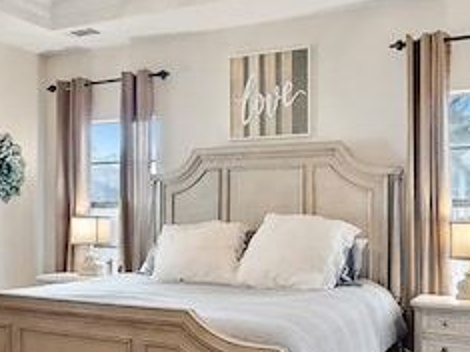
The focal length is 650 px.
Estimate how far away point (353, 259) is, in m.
4.047
